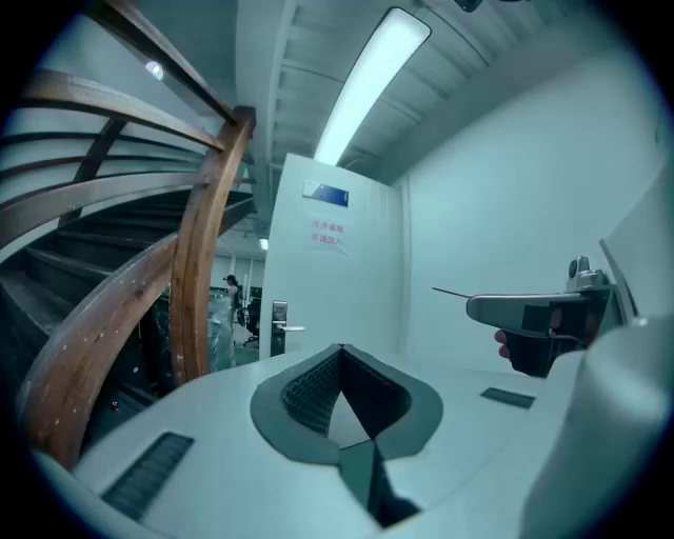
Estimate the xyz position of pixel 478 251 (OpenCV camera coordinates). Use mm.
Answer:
(670, -84, 620)

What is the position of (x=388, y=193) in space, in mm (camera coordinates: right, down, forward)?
(353, -547, 1062)

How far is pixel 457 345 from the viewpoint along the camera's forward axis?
0.644 meters

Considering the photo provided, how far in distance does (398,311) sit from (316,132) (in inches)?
63.42

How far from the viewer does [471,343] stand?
586 millimetres

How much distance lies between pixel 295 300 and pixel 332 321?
9.01 inches

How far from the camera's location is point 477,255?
0.623m

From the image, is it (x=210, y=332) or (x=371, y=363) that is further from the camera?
(x=210, y=332)

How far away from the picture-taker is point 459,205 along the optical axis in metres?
0.714

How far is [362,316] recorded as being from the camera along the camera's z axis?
0.901m

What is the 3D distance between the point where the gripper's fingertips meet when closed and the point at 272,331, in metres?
0.728

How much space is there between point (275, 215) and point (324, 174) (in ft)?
1.332

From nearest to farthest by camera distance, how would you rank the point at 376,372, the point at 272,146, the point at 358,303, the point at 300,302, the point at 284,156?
the point at 376,372
the point at 300,302
the point at 358,303
the point at 272,146
the point at 284,156

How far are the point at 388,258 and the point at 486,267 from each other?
55.9 cm

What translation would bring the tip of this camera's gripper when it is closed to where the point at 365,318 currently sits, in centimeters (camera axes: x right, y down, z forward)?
(15.0, 24.1, 79.7)

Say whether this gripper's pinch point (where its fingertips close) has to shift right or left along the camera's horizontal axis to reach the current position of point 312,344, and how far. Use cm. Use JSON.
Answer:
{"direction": "left", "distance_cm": 14.8}

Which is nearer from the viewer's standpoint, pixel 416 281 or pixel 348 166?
pixel 416 281

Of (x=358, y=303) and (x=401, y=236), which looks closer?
(x=358, y=303)

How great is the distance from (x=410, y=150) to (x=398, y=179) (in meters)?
0.272

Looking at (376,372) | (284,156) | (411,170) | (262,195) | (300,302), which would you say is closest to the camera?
(376,372)

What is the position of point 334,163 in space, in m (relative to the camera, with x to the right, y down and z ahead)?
(-0.039, -0.856, 1.160)

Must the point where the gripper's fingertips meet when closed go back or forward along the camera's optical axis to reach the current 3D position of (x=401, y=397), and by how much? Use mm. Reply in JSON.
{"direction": "back", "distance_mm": 53}

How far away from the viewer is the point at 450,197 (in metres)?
0.764

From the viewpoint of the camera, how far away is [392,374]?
6.9cm

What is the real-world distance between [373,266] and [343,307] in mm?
307

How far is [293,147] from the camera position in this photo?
1.322 metres

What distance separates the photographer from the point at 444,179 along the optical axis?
0.789m
